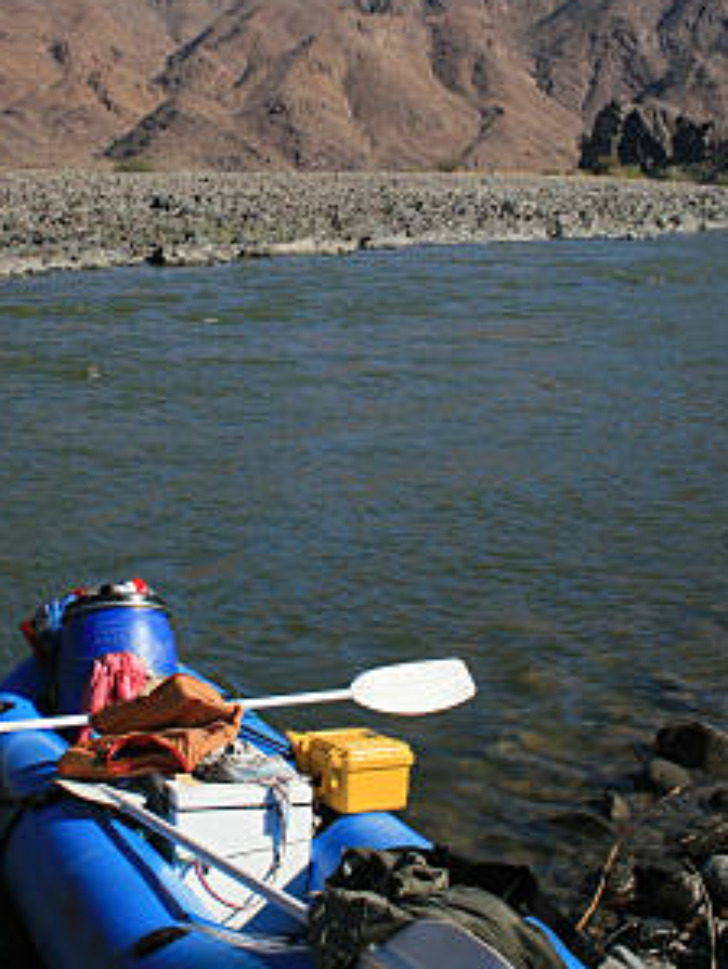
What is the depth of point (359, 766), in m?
4.504
